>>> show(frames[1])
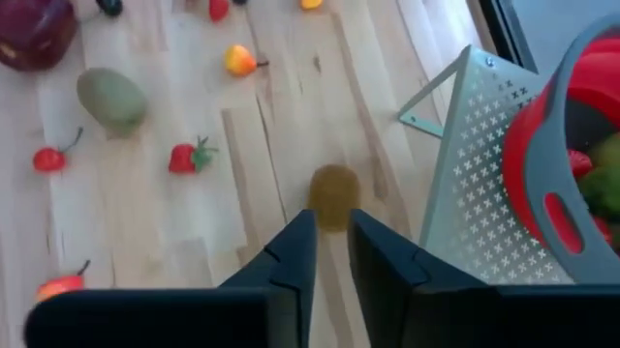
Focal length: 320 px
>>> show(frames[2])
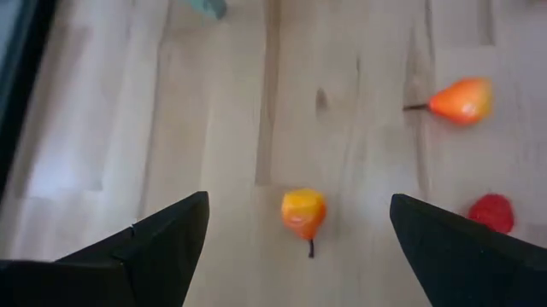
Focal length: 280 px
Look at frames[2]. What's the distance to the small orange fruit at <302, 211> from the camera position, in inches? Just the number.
6.7
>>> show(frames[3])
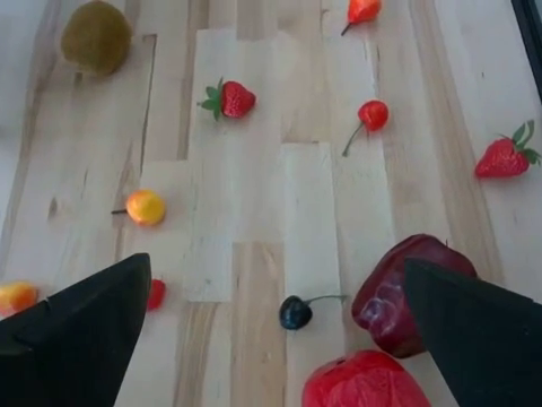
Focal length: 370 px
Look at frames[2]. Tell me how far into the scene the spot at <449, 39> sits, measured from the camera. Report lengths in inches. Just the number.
8.1
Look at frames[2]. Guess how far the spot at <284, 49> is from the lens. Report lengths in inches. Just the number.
9.0
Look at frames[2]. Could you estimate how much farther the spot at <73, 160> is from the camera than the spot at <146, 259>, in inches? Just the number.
6.9
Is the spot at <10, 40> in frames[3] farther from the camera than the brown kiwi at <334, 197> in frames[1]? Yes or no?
Yes.
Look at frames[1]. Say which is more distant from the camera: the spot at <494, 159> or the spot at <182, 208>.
spot at <182, 208>
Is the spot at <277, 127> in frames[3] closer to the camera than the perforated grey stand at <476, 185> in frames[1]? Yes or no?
No.
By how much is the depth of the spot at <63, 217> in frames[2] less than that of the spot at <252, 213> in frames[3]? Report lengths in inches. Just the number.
3.4
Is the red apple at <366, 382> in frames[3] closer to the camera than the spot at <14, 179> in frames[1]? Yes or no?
Yes.
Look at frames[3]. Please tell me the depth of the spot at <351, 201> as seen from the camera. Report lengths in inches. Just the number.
12.4
